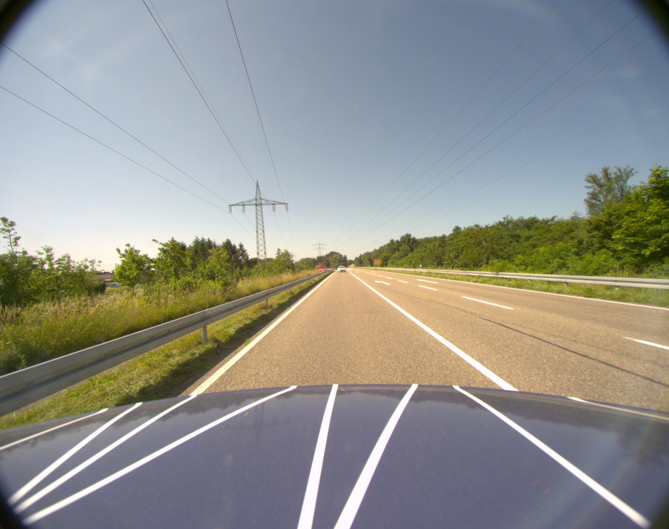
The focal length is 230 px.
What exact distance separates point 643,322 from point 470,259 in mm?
26769

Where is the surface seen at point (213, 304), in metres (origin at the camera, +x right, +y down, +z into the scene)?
(-5.78, 1.78, 11.10)

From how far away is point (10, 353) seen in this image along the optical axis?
175 inches

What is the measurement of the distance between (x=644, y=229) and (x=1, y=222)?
3252 centimetres

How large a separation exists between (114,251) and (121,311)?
14019mm

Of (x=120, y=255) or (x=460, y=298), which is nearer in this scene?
(x=460, y=298)

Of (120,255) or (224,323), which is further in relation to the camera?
(120,255)

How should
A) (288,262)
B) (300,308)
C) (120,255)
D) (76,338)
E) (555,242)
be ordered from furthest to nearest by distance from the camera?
(288,262)
(555,242)
(120,255)
(300,308)
(76,338)

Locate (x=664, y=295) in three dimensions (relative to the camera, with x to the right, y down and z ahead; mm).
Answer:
(10483, 914, 7499)

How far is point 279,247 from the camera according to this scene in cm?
5750

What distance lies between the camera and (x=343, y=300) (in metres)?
11.2

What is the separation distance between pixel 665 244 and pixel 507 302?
9.55 meters

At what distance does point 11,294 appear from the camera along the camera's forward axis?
10.5 metres

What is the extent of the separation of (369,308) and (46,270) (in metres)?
18.2

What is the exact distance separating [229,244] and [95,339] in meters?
67.9

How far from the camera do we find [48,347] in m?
4.93

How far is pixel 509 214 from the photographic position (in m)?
51.8

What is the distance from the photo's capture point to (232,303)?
12.9 meters

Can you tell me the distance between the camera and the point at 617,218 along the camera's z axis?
15843 mm

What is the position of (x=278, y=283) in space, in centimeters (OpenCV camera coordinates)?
(-550, 161, 2268)

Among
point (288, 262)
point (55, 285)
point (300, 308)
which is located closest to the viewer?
point (300, 308)

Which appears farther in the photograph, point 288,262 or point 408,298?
point 288,262

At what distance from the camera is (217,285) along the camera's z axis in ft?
44.6
